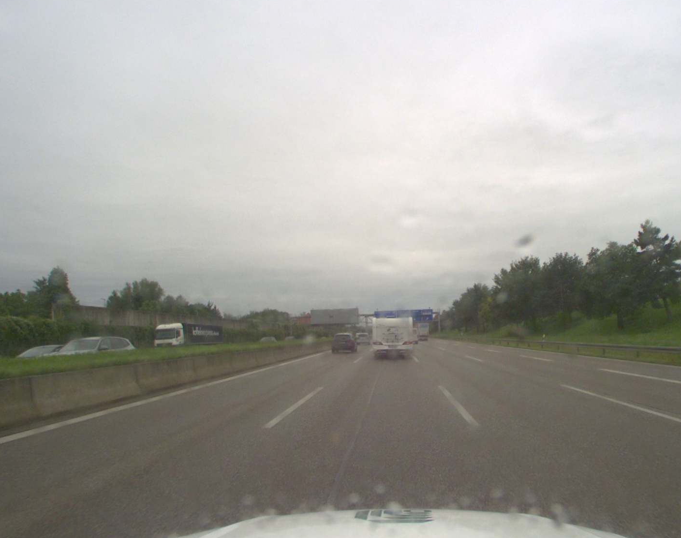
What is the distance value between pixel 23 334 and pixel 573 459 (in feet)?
175

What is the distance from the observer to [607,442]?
584cm

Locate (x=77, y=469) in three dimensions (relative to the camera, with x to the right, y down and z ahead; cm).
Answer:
(-300, 229, 549)

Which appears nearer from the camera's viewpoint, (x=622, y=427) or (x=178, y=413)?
(x=622, y=427)

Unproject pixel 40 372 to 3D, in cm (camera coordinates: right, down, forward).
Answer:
(-575, 203, 955)

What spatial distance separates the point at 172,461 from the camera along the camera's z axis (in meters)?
5.73

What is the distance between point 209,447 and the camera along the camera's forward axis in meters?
6.43

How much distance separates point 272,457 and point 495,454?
9.10 ft

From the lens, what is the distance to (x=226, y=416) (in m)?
8.92

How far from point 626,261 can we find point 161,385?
50.0m

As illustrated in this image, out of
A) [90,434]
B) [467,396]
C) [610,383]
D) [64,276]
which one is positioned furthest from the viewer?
[64,276]

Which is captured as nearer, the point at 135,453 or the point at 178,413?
the point at 135,453

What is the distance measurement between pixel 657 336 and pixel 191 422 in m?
36.1

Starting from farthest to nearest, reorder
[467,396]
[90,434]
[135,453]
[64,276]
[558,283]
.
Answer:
[558,283] > [64,276] > [467,396] > [90,434] > [135,453]

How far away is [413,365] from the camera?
73.9 feet

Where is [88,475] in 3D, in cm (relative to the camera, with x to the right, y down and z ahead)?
(-279, 229, 530)

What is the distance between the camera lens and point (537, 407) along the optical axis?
8872mm

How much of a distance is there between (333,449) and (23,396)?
20.5ft

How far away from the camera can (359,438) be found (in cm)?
666

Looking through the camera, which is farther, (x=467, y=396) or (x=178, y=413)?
(x=467, y=396)

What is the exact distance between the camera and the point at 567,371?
1704 cm

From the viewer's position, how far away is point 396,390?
40.5 ft

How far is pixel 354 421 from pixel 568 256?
70946 mm
